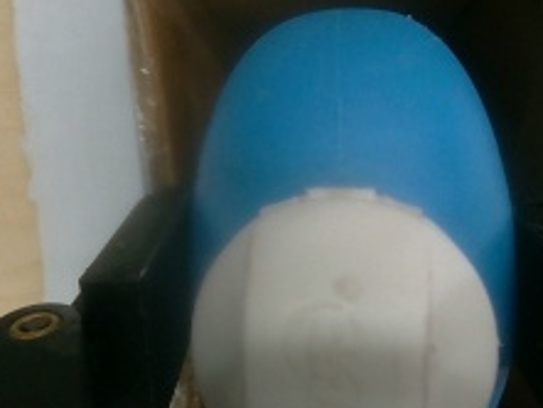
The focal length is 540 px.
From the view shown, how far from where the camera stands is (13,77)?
12.13 inches

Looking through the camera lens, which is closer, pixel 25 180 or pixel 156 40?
pixel 156 40

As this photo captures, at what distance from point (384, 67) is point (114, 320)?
0.173ft

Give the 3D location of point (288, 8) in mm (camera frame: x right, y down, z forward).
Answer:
(5, -59, 161)

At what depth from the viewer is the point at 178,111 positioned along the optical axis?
0.406 feet

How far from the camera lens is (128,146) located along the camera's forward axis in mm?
292

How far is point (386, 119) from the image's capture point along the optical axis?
74 mm

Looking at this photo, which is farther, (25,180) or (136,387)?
(25,180)

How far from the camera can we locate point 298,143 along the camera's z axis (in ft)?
0.238

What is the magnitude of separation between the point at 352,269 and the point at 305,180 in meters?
0.015

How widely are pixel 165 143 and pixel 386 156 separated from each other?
0.169ft

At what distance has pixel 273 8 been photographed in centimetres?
15.9

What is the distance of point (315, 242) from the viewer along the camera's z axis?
2.49 inches

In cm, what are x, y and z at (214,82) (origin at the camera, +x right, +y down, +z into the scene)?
(-1.6, -3.5, 15.5)

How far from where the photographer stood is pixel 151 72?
0.113 metres

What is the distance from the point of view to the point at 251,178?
2.92 inches

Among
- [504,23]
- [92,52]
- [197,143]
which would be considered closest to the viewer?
[197,143]

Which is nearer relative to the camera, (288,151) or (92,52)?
(288,151)

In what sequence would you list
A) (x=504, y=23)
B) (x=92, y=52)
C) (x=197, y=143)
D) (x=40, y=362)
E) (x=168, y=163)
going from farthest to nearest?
(x=92, y=52) > (x=504, y=23) > (x=197, y=143) > (x=168, y=163) > (x=40, y=362)

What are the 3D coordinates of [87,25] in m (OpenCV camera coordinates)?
(-0.099, -0.096, 0.290)

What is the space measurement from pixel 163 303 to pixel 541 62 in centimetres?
11.1

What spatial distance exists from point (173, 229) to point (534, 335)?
0.196 feet

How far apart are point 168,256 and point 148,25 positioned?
55 mm
